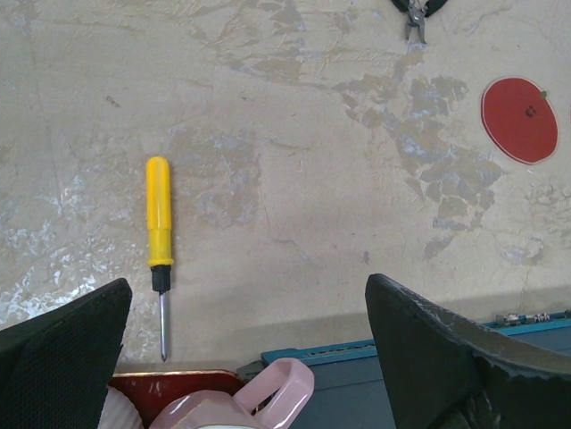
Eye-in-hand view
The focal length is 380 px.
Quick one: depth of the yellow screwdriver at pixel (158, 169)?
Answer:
283 mm
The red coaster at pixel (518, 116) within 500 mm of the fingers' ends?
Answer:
yep
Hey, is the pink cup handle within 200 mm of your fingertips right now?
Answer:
yep
